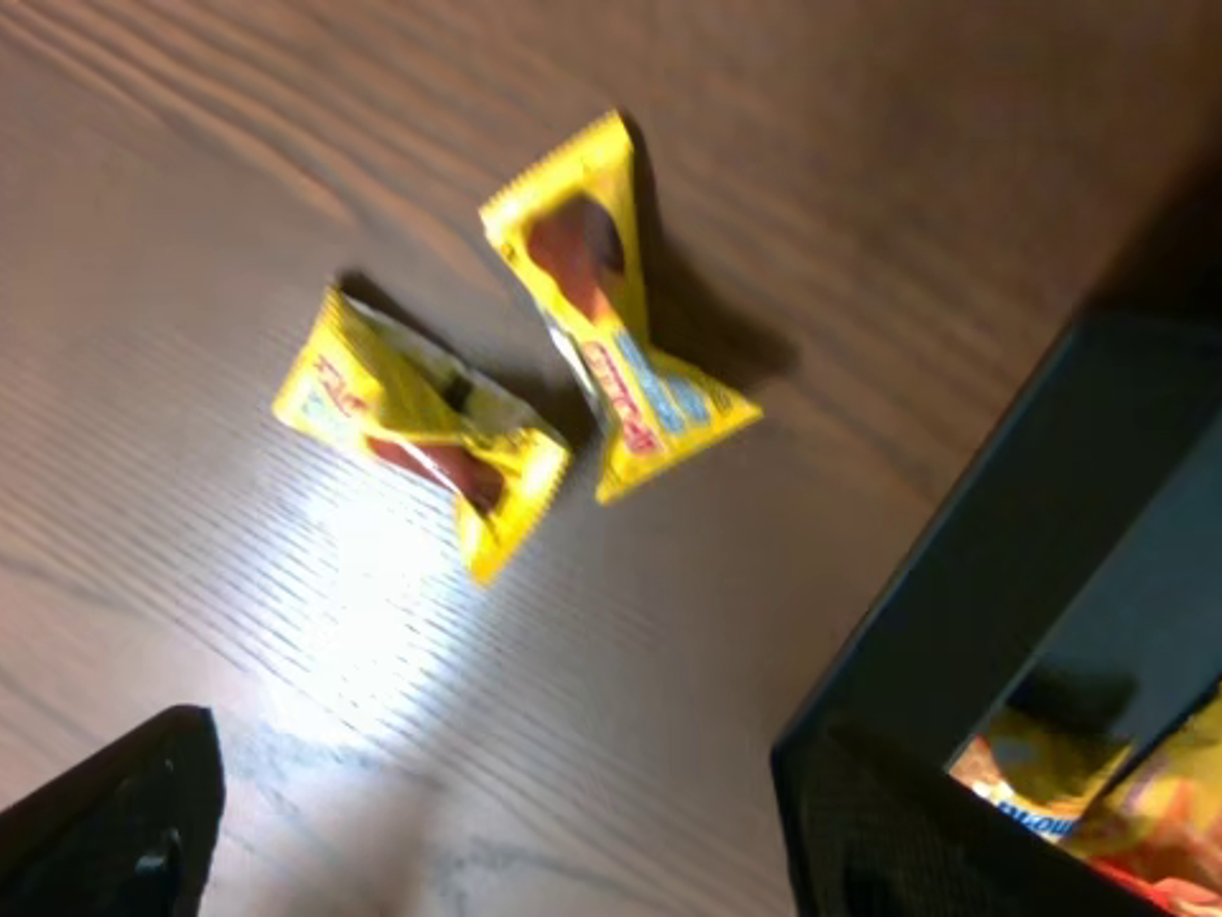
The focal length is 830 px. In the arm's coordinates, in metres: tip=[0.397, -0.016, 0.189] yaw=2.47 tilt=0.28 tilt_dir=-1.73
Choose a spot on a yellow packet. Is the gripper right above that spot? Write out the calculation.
Yellow packet: pixel (561, 220)
Going straight down, the gripper lands at: (584, 440)
Error right in the image ≈ -0.009 m
Error up in the image ≈ 0.072 m
Image right, in the arm's axes = (cos(yaw), sin(yaw)) = (cos(2.47), sin(2.47)) = (-0.783, 0.622)
Image up, in the arm's axes = (-sin(yaw), cos(yaw)) = (-0.622, -0.783)
Move = error right × image right + error up × image up = -0.009 × (-0.783, 0.622) + 0.072 × (-0.622, -0.783) = (-0.038, -0.062) m
Goal = tip + move = (0.397, -0.016) + (-0.038, -0.062) = (0.359, -0.078) m
Length of the move = √((-0.038)² + (-0.062)²) = 0.073 m
Lined up (within 0.02 m)? 0.073 ≥ 0.02, so no
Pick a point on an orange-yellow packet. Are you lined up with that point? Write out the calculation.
Orange-yellow packet: pixel (1200, 829)
Going straight down, the gripper lands at: (584, 440)
Error right in the image ≈ 0.191 m
Error up in the image ≈ -0.106 m
Image right, in the arm's axes = (cos(yaw), sin(yaw)) = (cos(2.47), sin(2.47)) = (-0.783, 0.622)
Image up, in the arm's axes = (-sin(yaw), cos(yaw)) = (-0.622, -0.783)
Move = error right × image right + error up × image up = 0.191 × (-0.783, 0.622) + (-0.106) × (-0.622, -0.783) = (-0.084, 0.202) m
Goal = tip + move = (0.397, -0.016) + (-0.084, 0.202) = (0.313, 0.186) m
Length of the move = √((-0.084)² + 0.202²) = 0.219 m
Lined up (within 0.02 m)? 0.219 ≥ 0.02, so no
